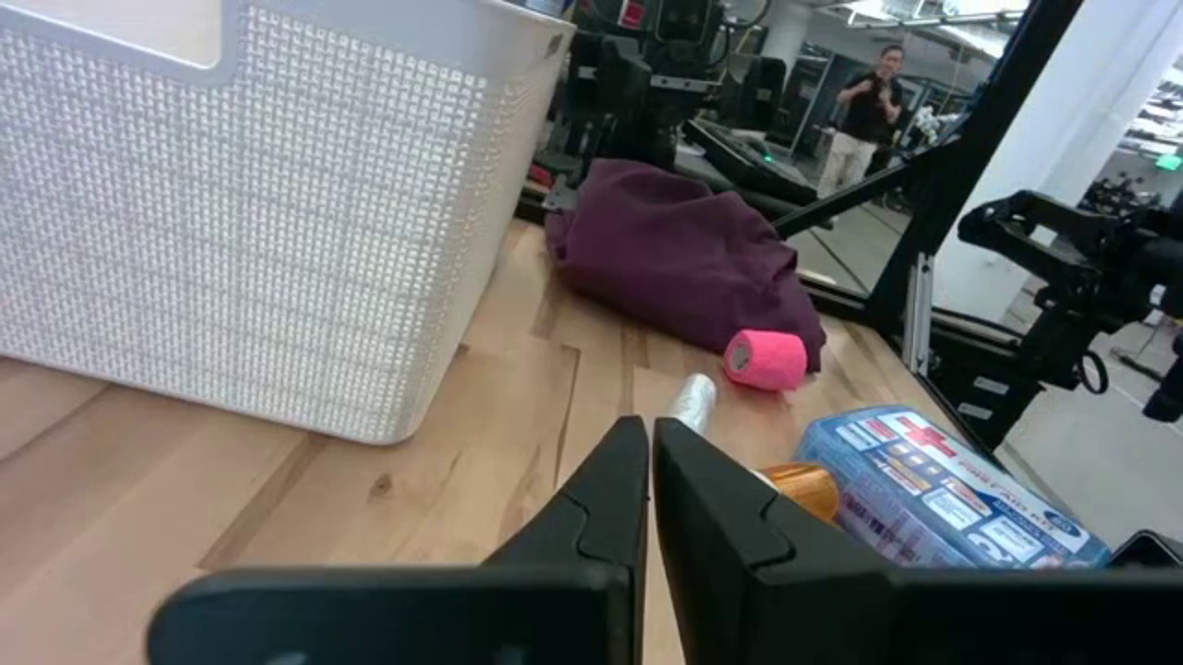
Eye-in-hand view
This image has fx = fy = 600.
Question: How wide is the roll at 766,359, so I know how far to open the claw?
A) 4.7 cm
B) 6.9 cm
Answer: A)

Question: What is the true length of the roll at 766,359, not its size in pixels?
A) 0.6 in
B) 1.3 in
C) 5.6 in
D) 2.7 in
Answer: D)

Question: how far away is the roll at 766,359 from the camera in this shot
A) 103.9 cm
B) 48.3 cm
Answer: B)

